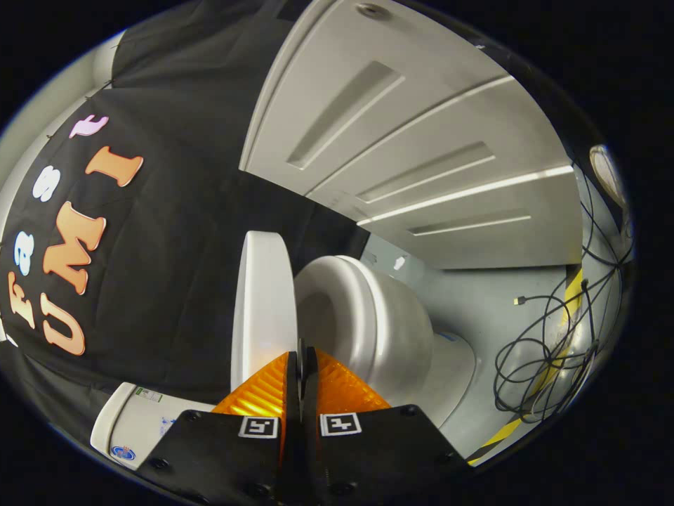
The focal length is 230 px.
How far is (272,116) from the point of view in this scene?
0.209 meters

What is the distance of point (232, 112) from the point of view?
2.646 ft

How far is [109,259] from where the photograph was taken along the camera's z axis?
613 mm

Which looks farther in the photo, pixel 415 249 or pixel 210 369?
pixel 210 369

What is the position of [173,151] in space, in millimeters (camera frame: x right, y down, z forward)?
(-677, -524, 716)

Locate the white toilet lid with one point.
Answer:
(263, 302)

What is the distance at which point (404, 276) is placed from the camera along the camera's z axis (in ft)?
2.959

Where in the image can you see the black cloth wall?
[174, 232]

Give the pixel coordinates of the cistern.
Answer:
(139,421)

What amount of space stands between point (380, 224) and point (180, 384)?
133.9cm

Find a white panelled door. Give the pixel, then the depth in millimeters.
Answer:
(406, 140), 204 millimeters

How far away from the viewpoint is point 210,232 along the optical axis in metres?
0.866

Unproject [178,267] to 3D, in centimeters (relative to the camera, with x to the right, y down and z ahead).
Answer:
(-66.6, 6.5, 80.9)

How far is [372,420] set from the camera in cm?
6.3

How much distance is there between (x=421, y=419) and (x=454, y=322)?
0.681 metres

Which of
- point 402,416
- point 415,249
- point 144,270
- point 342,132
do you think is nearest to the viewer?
point 402,416

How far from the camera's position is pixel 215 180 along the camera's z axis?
33.07 inches

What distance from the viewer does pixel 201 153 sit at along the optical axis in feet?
2.573

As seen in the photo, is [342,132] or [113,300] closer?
[342,132]

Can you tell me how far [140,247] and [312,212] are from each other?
32.26 inches

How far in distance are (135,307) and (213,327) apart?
0.405m
